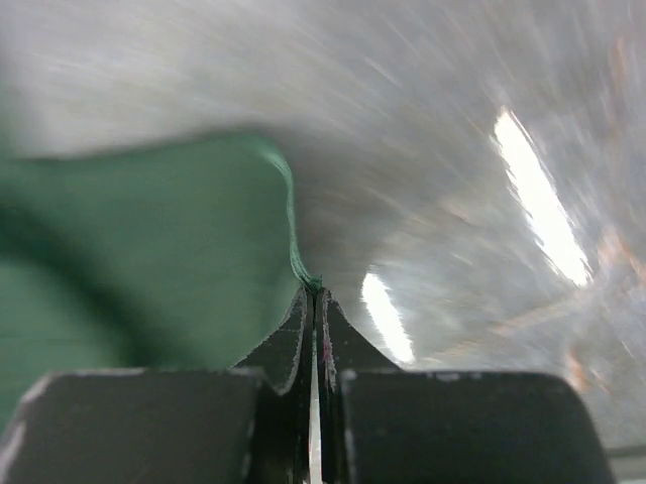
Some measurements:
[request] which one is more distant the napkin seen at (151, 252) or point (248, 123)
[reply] The napkin seen at (151, 252).
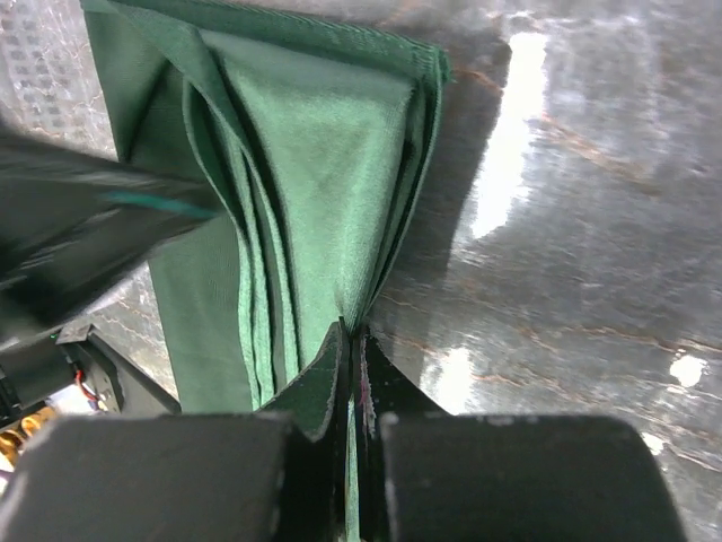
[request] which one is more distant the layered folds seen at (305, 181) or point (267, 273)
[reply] Point (267, 273).
